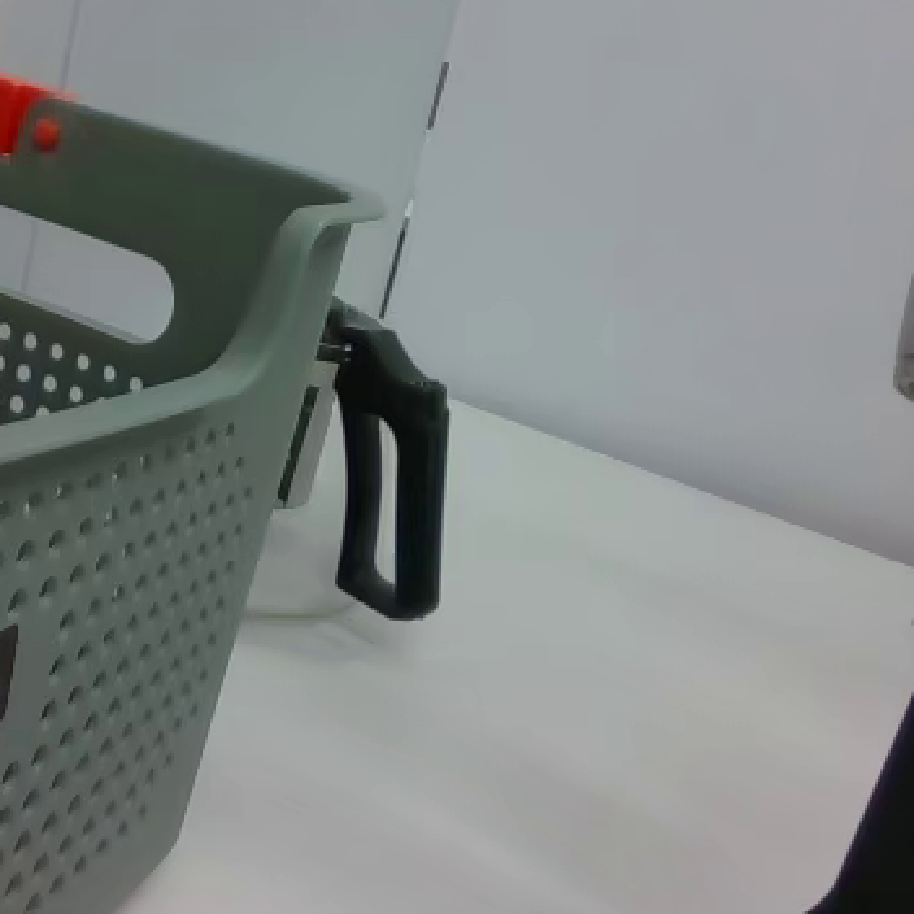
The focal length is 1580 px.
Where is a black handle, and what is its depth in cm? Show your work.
Pixel: (388, 390)
Edges: (386, 328), (398, 619)
Size in the image = √((398 − 386)² + (619 − 328)²) = 291 px
True size ≈ 11.1 cm
Distance from the camera = focal length × true size / size in the image = 1580 × 11.1 / 291 = 60.3 cm
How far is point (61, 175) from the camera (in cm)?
47.2
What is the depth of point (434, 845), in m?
0.487
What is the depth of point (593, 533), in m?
0.813
